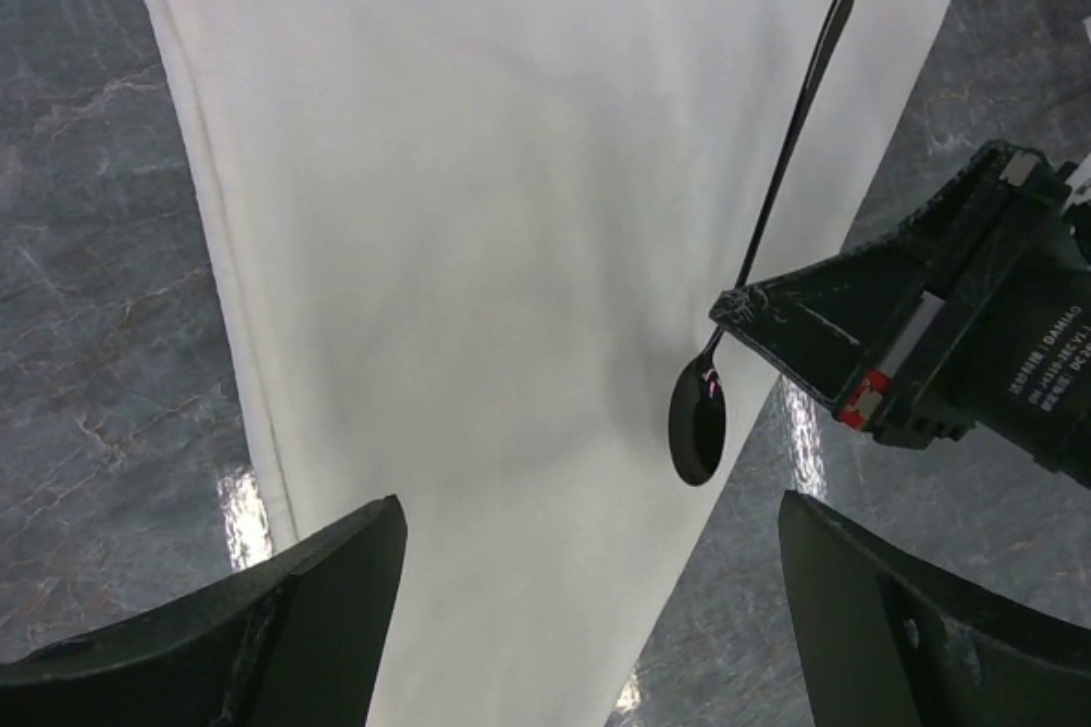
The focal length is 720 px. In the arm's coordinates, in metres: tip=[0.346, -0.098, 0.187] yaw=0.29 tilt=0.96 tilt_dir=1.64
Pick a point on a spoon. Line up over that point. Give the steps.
Spoon: pixel (698, 423)
Where the gripper would land: (472, 482)
Error right in the picture ~ 0.092 m
Error up in the picture ~ 0.026 m
Picture right, in the arm's axes = (cos(yaw), sin(yaw)) = (cos(0.29), sin(0.29)) = (0.958, 0.286)
Picture up, in the arm's axes = (-sin(yaw), cos(yaw)) = (-0.286, 0.958)
Move = error right * picture right + error up * picture up = 0.092 * (0.958, 0.286) + 0.026 * (-0.286, 0.958) = (0.081, 0.051) m
Target = tip + move = (0.346, -0.098) + (0.081, 0.051) = (0.427, -0.047) m
Length of the move = sqrt(0.081**2 + 0.051**2) = 0.096 m
Lined up to begin with (within 0.02 m)? 0.096 >= 0.02, so no
